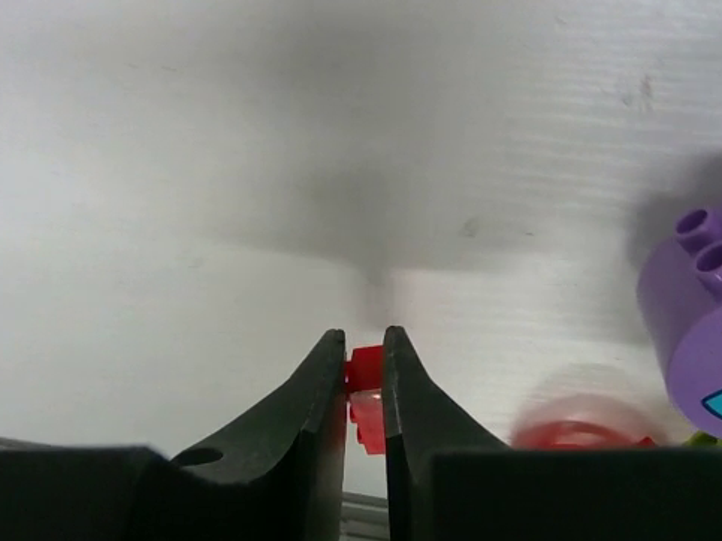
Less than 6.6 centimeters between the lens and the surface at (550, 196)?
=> no
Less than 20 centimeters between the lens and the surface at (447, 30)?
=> yes
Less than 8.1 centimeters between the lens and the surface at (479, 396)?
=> no
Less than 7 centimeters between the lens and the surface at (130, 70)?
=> no
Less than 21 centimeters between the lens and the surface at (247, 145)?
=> yes
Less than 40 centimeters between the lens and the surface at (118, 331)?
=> yes
